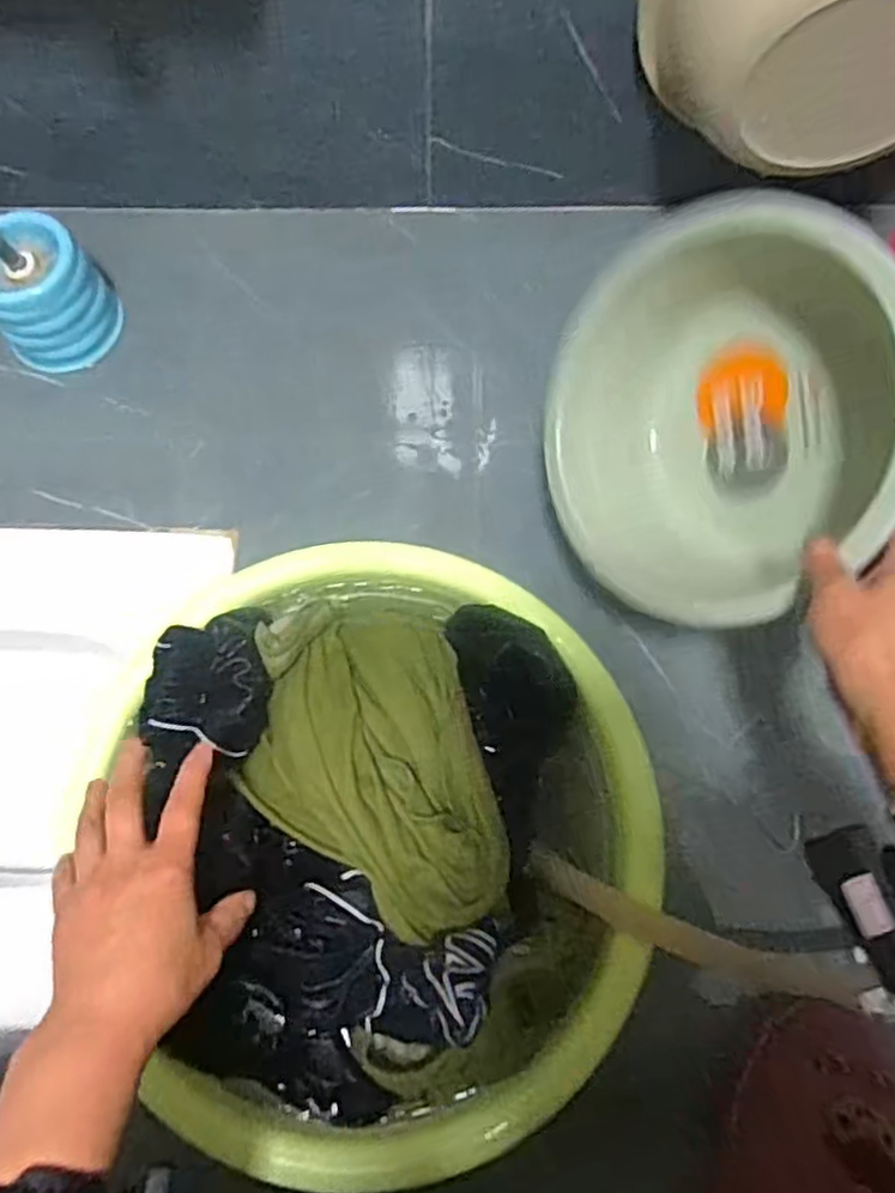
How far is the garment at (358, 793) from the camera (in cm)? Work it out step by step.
Edge pixels: (398, 605), (398, 940)
Physical size ≈ 22.5 cm
Size in pixels = 940 - 605 = 335 px
Focal length ≈ 780 px
Distance from the camera = focal length · physical size / size in pixels = 780 · 22.5 / 335 = 52.4 cm
